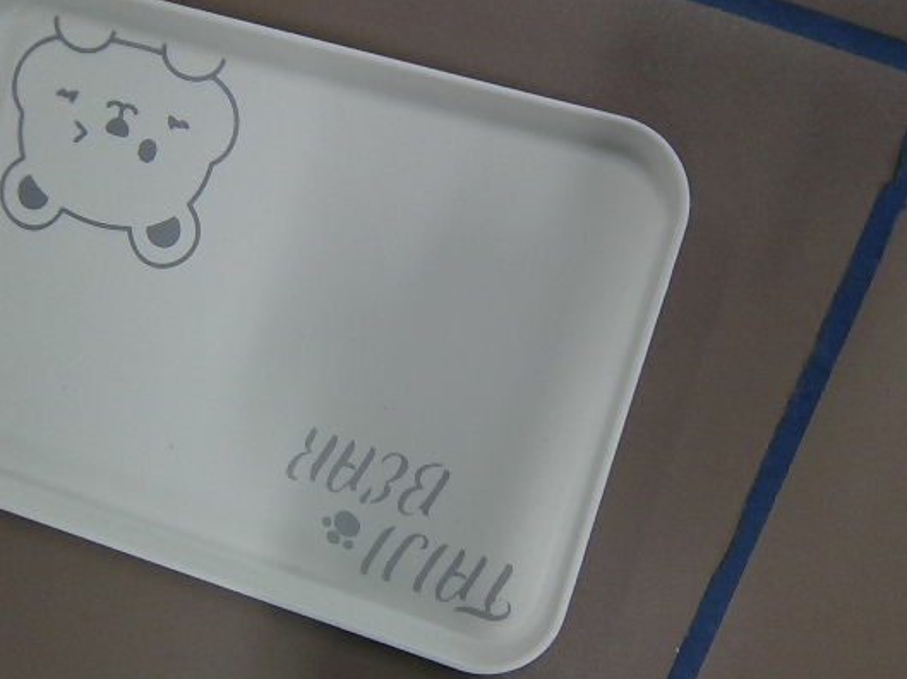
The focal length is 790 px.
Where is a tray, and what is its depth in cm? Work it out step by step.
Location: (273, 312)
Edges: (183, 572), (345, 49)
Span in the image = √((345 - 183)² + (572 - 49)²) = 548 px
Real span ≈ 22.3 cm
Depth = focal length · real span / span in the image = 790 · 22.3 / 548 = 32.1 cm
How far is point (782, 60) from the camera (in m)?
0.30
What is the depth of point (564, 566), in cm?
31.0
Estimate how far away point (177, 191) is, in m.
0.33
